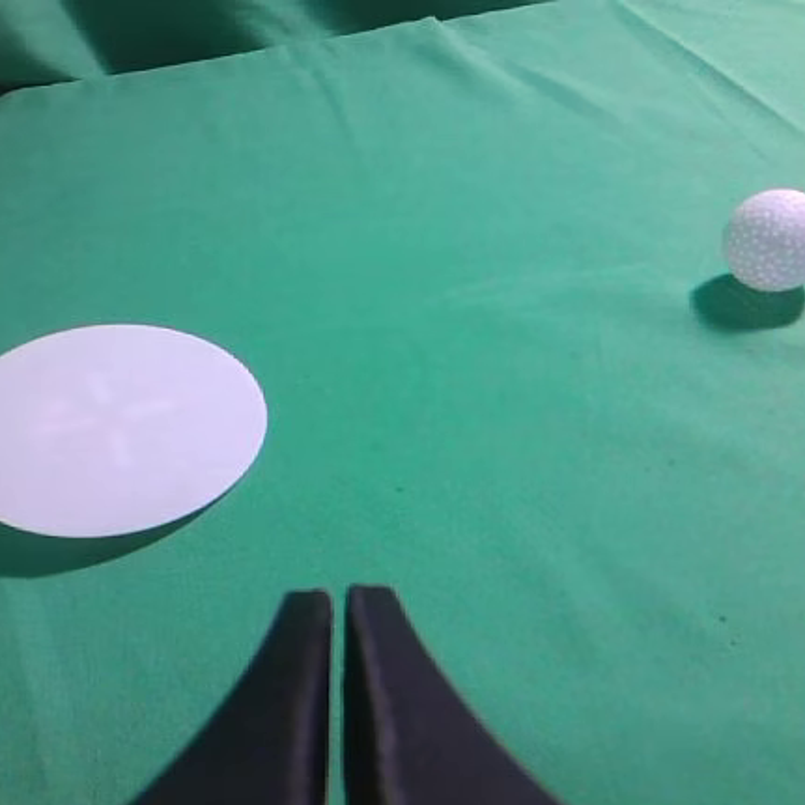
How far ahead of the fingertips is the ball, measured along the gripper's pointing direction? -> 0.246 m.
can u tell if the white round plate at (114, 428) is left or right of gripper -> Left.
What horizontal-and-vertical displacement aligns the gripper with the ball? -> Right by 0.165 m / up by 0.012 m.
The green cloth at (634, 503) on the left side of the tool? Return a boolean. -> False
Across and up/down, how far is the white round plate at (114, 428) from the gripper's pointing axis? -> Left by 0.082 m / down by 0.055 m.
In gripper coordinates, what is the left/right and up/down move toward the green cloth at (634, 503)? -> Right by 0.096 m / down by 0.060 m.
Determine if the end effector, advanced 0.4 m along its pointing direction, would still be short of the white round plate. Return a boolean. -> False
